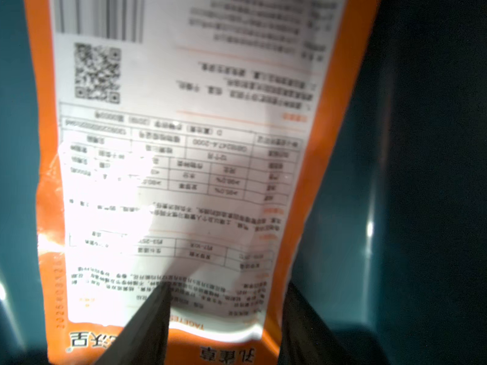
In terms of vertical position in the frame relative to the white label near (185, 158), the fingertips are further down.
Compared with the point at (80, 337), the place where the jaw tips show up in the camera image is higher.
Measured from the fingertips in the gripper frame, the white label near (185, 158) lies 1.3 cm left, 6.1 cm up and 0.5 cm forward.
